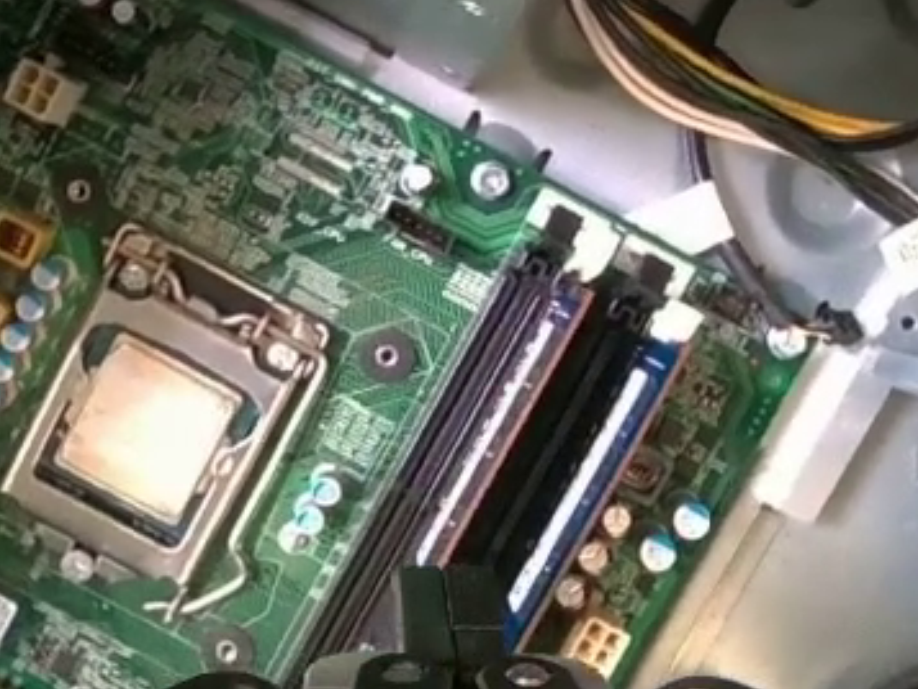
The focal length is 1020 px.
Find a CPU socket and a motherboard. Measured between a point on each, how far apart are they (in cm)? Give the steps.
CPU socket: at (173, 410), depth: about 21.7 cm
Motherboard: at (106, 335), depth: about 21.7 cm
Difference in the image plane: about 2.1 cm
Depth difference = 21.7 - 21.7 = 0.0 cm
Total distance = sqrt(difference in the image plane^2 + depth difference^2) = sqrt(2.1^2 + 0.0^2) = 2.1 cm
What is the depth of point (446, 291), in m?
0.219
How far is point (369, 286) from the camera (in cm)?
21.9
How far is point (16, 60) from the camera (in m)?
0.217
